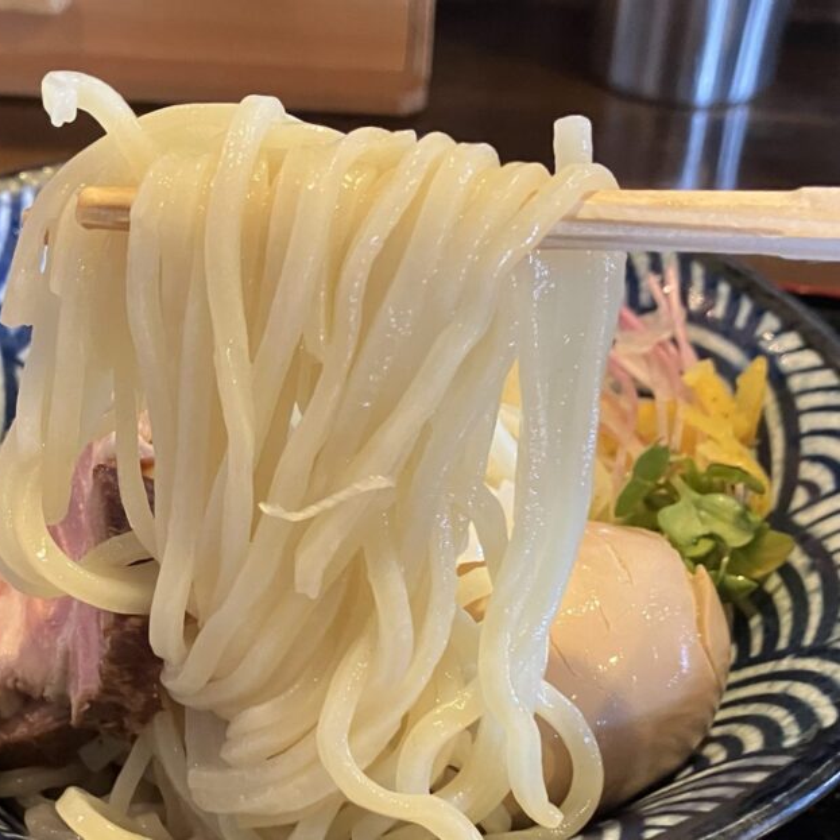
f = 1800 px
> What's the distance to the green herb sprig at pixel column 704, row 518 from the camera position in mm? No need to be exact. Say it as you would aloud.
three hundred eighty millimetres
